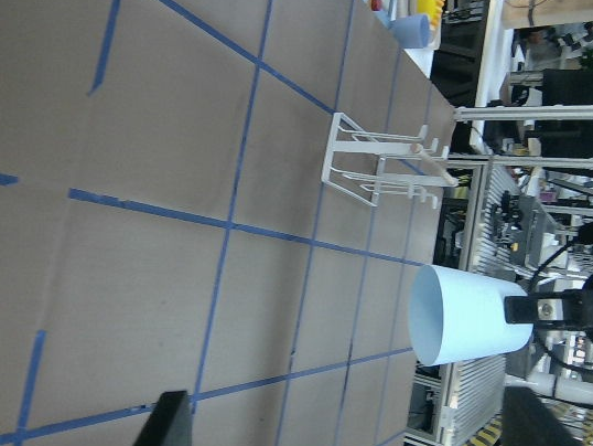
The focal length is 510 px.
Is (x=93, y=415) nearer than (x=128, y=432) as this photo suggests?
Yes

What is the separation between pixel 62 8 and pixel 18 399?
0.374 metres

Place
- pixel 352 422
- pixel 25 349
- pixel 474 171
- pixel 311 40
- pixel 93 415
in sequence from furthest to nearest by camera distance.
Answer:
1. pixel 474 171
2. pixel 352 422
3. pixel 311 40
4. pixel 93 415
5. pixel 25 349

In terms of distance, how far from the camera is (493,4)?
2.125 meters

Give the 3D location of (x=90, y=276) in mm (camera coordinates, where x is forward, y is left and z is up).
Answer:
(544, 217, -56)

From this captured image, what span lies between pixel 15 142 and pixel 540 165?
191.6cm

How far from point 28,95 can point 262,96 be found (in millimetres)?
356

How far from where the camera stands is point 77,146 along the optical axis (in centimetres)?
51.5

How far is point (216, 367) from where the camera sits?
2.410 feet

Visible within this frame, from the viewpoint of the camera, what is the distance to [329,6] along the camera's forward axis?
882 millimetres

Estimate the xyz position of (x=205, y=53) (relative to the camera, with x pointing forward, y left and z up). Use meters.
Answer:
(0.649, 0.116, 0.215)

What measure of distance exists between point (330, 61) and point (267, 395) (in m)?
0.586

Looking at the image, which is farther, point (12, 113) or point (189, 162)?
point (189, 162)

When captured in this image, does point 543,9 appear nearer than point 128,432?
No

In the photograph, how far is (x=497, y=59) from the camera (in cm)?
222.4

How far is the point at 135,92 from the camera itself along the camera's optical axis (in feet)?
1.856

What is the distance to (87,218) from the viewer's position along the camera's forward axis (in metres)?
0.532

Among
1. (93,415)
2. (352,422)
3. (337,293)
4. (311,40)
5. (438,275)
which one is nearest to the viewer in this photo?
(438,275)

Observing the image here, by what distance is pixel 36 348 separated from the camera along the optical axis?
1.644 feet

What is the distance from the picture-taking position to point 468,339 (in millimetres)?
433

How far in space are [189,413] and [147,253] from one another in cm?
47.9

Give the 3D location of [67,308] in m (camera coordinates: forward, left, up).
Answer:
(0.525, 0.233, -0.087)

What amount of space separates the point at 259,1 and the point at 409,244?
2.633 ft
